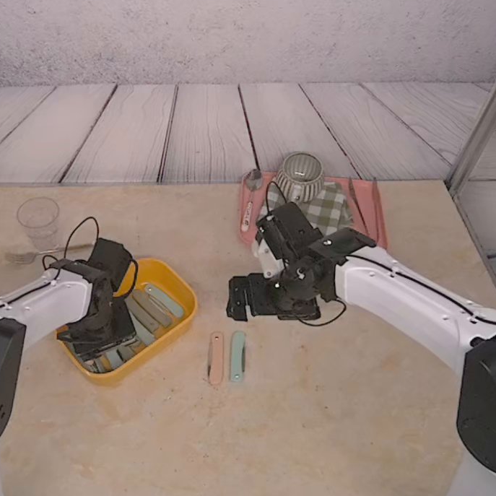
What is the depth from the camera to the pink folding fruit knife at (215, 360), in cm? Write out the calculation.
Opposite edges: (215, 332), (215, 388)
True size ≈ 9.7 cm
Size in pixels = 388 − 332 = 56 px
Focal length ≈ 550 px
Depth = focal length × true size ÷ size in pixels = 550 × 9.7 ÷ 56 = 95.3 cm
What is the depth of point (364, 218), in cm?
115.0
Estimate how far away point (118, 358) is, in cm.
94.2
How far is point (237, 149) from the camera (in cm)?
120.5
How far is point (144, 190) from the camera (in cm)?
123.9
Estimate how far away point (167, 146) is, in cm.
119.9
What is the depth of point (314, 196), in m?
1.16
